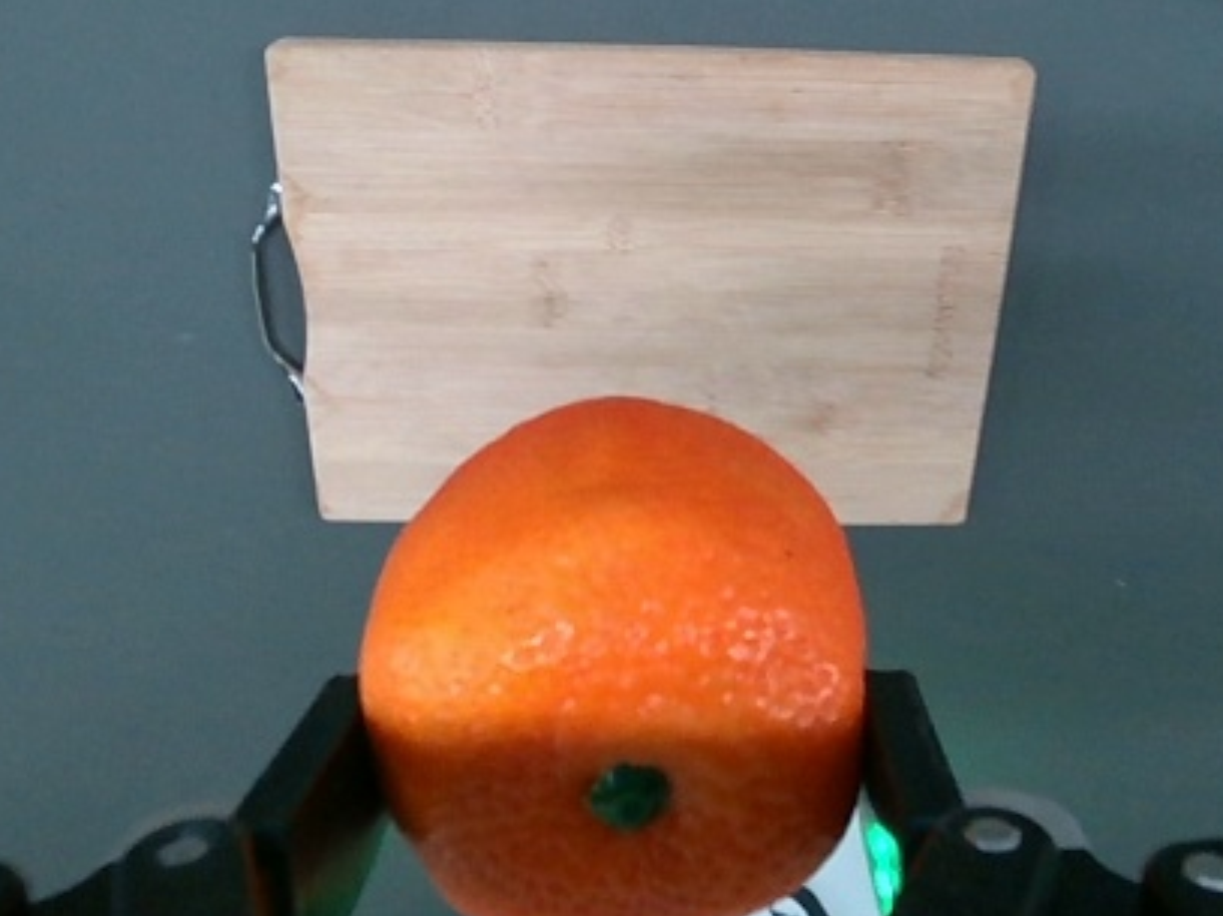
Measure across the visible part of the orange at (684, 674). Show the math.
Real size ≈ 6.1 cm
Opposite edges: (359, 674), (860, 674)
Size in pixels = 860 − 359 = 501 px
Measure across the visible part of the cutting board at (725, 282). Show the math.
Real size ≈ 32.5 cm
Opposite edges: (302, 278), (1002, 286)
Size in pixels = √((1002 − 302)² + (286 − 278)²) = 700 px
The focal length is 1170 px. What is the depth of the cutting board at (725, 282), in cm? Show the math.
Depth = focal length × real size / size in pixels = 1170 × 32.5 / 700 = 54.3 cm
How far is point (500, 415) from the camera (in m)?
0.567
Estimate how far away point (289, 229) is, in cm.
52.3
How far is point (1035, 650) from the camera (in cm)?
65.5
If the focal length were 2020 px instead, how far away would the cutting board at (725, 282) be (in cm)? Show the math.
Depth = focal length × real size / size in pixels = 2020 × 32.5 / 700 = 93.8 cm
